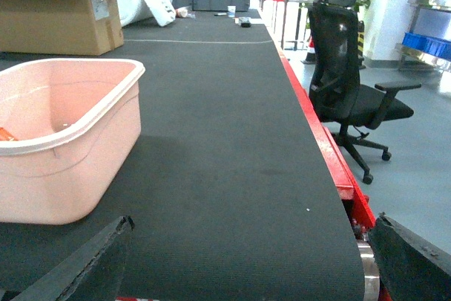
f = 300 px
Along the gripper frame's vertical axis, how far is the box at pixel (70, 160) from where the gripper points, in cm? down 10.2
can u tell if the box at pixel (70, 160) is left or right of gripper left
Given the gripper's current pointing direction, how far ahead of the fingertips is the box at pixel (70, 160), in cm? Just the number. 21.4
